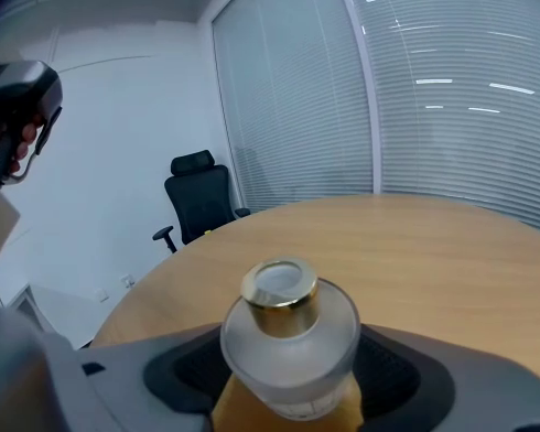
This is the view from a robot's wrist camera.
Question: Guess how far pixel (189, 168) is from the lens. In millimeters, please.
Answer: Estimated at 1304 mm.

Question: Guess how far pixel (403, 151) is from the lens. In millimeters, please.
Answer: Estimated at 530 mm.

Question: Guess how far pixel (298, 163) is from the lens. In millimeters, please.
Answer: Estimated at 933 mm.

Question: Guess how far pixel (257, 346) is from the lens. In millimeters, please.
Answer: Estimated at 57 mm.

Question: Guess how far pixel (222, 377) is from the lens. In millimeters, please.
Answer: Estimated at 61 mm.

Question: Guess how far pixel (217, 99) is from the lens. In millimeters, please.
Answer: Estimated at 1242 mm.

